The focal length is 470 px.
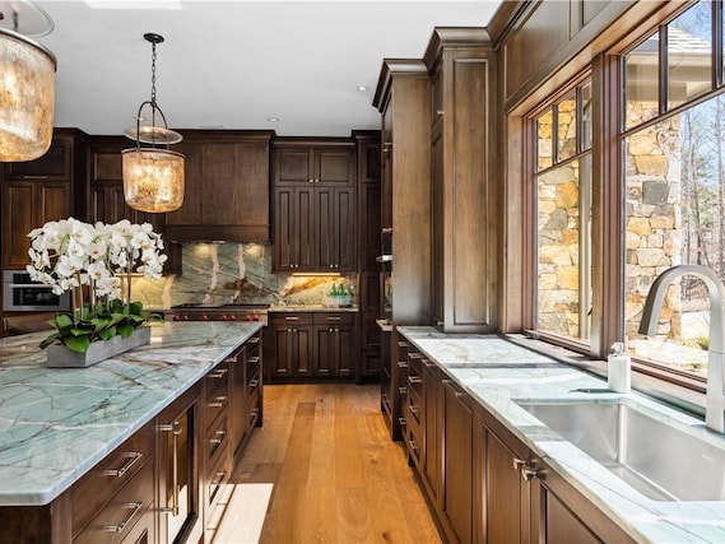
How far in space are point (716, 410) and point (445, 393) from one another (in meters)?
1.12

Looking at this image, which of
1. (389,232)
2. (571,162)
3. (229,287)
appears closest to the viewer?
(571,162)

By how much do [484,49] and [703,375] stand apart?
8.28ft

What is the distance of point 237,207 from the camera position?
557 centimetres

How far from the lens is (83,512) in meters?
1.08

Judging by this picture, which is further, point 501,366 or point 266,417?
point 266,417

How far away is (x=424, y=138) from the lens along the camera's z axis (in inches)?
148

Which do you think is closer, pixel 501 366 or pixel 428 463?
pixel 501 366

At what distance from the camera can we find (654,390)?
5.30ft

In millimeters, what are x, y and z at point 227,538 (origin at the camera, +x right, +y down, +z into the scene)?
(-675, 1329, 2302)

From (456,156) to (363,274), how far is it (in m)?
2.55

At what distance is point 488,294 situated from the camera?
3301 mm

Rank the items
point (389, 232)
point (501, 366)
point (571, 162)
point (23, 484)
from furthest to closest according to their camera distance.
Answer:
1. point (389, 232)
2. point (571, 162)
3. point (501, 366)
4. point (23, 484)

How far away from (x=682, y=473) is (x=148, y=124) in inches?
218

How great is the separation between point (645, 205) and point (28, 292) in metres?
6.18

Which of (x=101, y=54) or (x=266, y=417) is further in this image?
(x=266, y=417)

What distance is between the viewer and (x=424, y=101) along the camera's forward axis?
3.76m

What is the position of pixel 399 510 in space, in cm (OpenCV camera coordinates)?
(21, 134, 263)

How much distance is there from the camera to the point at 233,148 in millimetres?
5559

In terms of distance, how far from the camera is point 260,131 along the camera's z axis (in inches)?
217

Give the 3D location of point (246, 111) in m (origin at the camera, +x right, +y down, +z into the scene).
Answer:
(-1.21, -1.67, 4.82)

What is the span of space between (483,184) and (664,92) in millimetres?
1504

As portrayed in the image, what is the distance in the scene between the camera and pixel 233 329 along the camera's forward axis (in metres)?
3.26
